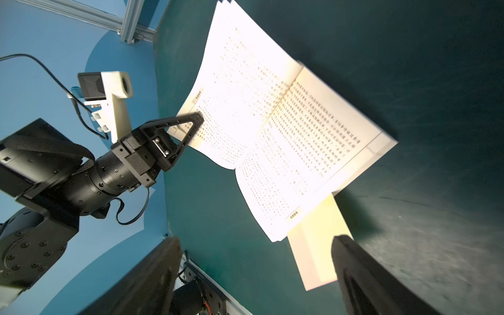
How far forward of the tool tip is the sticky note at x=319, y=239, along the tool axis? Around 6.8 cm to go.
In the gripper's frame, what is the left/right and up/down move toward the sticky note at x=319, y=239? Go 7.2 cm right and 7.4 cm down.
